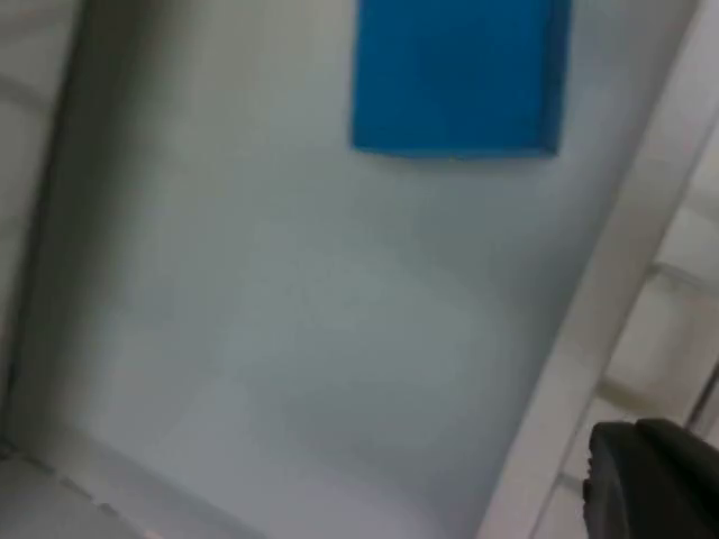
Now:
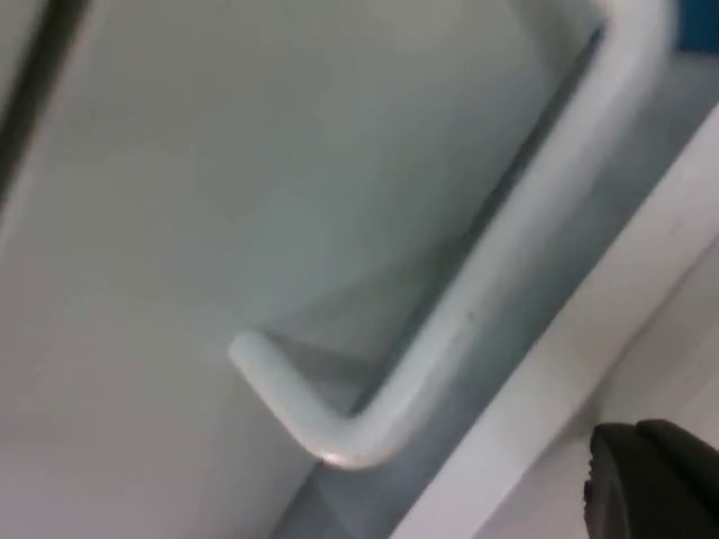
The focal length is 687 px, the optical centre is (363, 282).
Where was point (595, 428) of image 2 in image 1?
on the gripper
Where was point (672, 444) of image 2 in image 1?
on the gripper
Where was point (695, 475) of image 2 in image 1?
on the gripper
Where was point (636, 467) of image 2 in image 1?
on the gripper
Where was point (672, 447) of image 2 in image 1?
on the gripper
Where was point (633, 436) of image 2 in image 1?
on the gripper
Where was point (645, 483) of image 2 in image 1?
on the gripper
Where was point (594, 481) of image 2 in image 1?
on the gripper
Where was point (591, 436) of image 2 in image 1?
on the gripper
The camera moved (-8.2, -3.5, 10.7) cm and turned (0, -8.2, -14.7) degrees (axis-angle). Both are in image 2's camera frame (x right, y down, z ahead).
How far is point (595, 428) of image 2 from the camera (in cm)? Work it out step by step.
Same point in image 1: it moves with the camera, so can't triangulate
Depth by eye: about 11.6 cm
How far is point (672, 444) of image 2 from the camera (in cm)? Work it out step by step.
Same point in image 1: it moves with the camera, so can't triangulate
Depth by eye: about 10.6 cm
